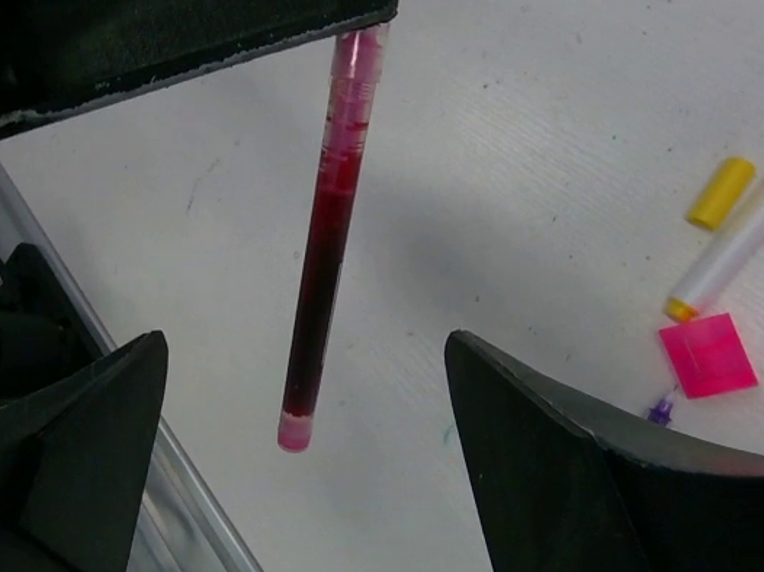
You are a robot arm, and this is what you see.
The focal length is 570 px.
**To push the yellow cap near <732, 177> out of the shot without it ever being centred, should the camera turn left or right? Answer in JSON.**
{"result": "left"}

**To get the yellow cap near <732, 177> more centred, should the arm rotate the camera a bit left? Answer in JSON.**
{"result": "no"}

